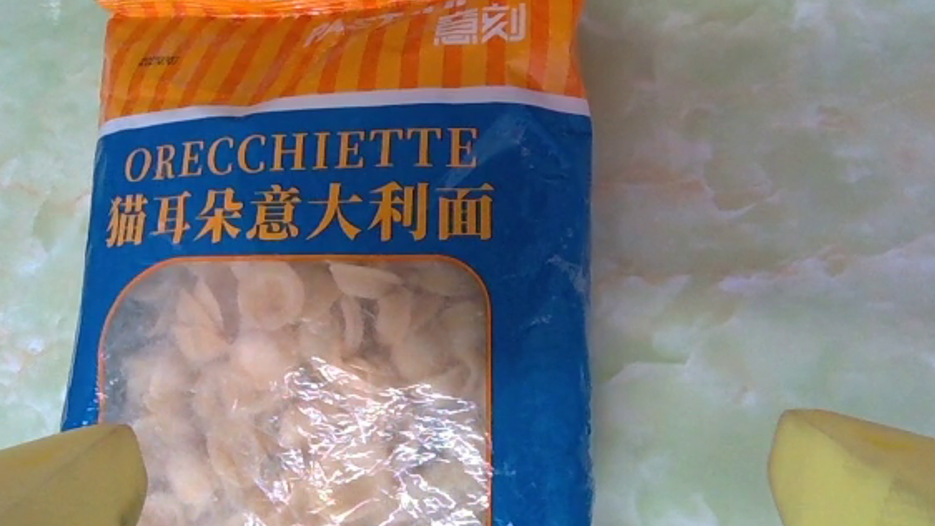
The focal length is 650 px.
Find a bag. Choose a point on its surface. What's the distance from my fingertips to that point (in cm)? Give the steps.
Where the fingertips would meet: pixel (456, 449), depth ≈ 9.3 cm
Bag: pixel (333, 312), depth ≈ 18.3 cm
Ahead = object depth - fingertip depth = 18.3 - 9.3 = 9.0 cm
Right of the fingertips ≈ -3.3 cm
Down from the fingertips ≈ -0.4 cm
Total distance = √(ahead² + right² + down²) = √(9.0² + (-3.3)² + (-0.4)²) = 9.6 cm
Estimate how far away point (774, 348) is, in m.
0.208
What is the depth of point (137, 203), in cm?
20.4
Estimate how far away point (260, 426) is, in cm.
18.5
